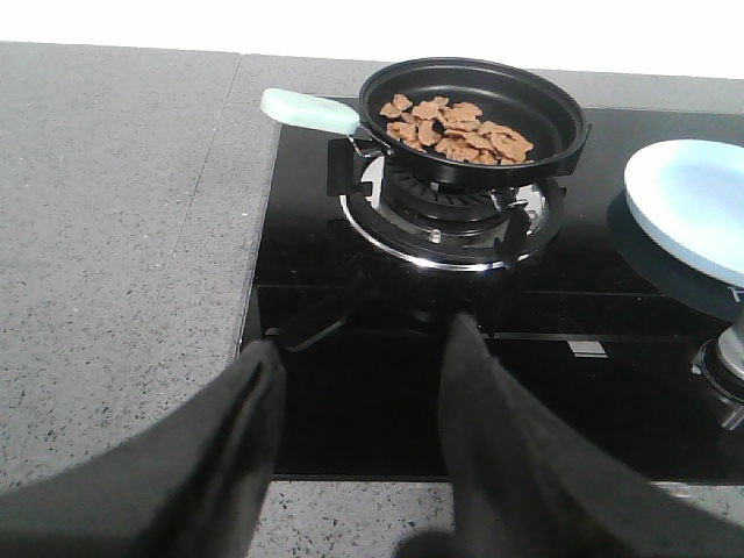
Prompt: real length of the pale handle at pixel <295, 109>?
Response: About 6.1 cm

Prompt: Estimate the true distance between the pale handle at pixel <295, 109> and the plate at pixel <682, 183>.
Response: About 36.6 cm

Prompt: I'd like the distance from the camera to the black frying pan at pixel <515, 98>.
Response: About 46.2 cm

